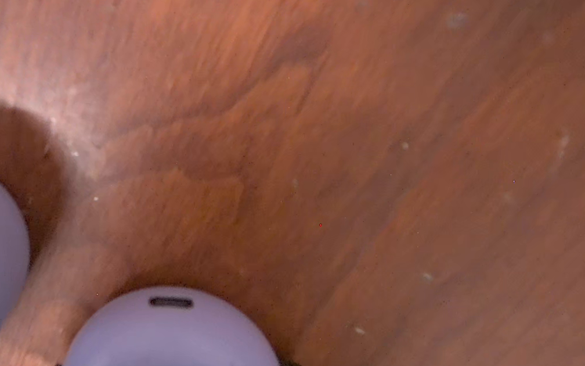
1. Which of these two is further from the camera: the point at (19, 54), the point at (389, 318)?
The point at (389, 318) is farther.
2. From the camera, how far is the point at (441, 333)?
That's 10.2 cm.
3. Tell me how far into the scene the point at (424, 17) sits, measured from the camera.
The depth is 7.4 cm.
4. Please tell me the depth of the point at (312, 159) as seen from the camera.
The depth is 8.0 cm.
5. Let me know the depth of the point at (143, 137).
Its depth is about 7.1 cm.
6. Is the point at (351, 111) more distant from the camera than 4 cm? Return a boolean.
true
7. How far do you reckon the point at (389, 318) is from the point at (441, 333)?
Estimated: 1.2 cm.
